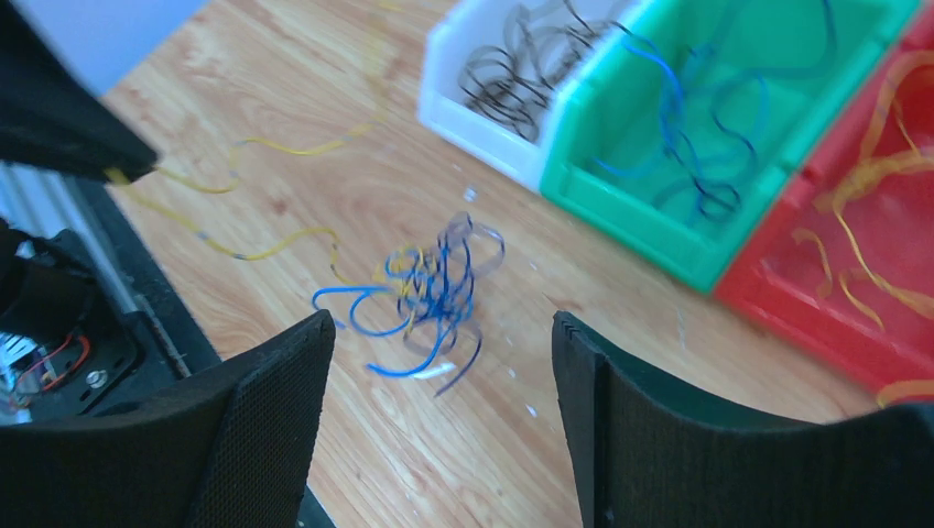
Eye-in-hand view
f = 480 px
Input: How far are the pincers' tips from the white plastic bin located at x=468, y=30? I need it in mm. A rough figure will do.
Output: 271 mm
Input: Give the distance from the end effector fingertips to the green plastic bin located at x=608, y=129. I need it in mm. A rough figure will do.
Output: 223 mm
